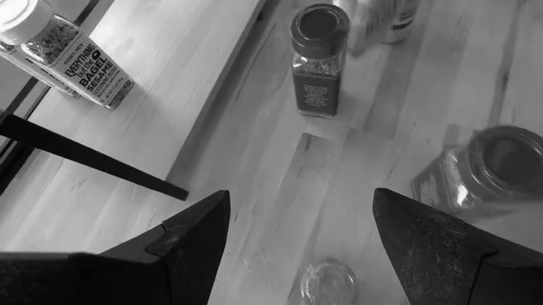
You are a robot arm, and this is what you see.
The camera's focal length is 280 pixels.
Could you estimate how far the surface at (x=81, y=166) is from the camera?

32.4 cm.

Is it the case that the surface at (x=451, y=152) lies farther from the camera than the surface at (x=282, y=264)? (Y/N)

N.

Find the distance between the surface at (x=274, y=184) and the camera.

27.6 cm.

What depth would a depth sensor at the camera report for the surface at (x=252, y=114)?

30.9 cm.

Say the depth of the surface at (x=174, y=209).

28.5 cm.

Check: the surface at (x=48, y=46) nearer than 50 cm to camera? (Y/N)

Y.

